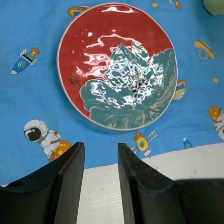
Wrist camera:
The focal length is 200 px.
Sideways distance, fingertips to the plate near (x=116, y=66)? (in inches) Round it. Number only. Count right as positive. 1
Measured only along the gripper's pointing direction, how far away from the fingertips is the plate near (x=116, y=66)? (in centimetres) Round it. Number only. 22
